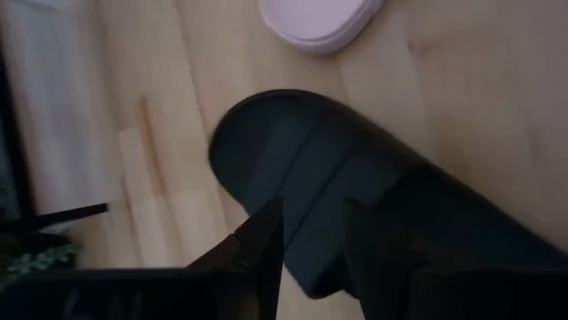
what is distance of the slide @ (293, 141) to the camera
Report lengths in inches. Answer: 7 in
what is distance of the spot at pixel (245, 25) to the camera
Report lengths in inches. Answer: 10 in
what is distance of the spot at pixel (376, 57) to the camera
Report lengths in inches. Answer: 8 in
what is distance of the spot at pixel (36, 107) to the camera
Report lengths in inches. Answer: 17 in
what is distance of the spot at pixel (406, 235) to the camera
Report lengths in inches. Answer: 3 in
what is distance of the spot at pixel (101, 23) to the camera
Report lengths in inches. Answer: 13 in
